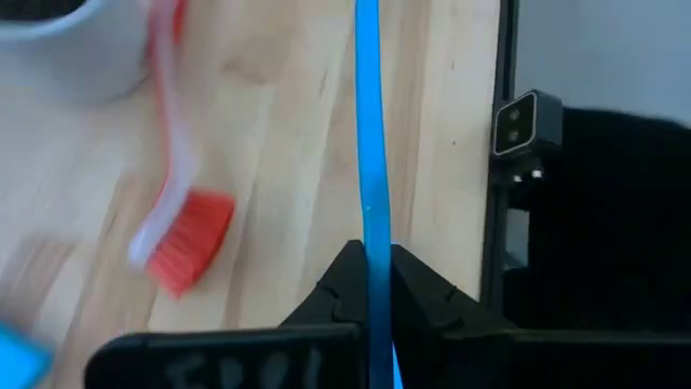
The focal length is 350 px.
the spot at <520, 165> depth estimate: 271 mm
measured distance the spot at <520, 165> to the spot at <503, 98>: 70 mm
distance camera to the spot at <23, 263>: 209 mm
